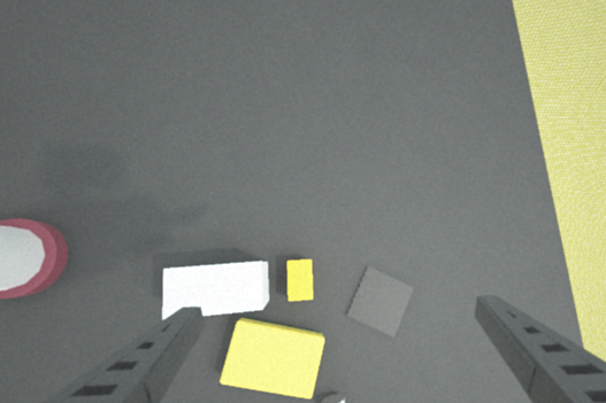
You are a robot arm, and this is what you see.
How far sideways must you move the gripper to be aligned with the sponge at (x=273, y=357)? Roughly 3.1 inches to the left.
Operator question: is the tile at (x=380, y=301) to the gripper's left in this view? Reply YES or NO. NO.
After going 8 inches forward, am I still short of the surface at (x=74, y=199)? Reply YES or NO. YES.
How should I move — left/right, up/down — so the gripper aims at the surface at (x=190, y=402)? Approximately 7.1 inches to the left and 10.8 inches down.
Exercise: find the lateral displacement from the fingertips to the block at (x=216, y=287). My estimate is 5.0 inches to the left.
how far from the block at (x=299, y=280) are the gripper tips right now Approximately 11.3 inches.
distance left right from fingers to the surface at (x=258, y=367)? My estimate is 3.7 inches to the left.
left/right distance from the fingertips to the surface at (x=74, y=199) 13.0 inches to the left.
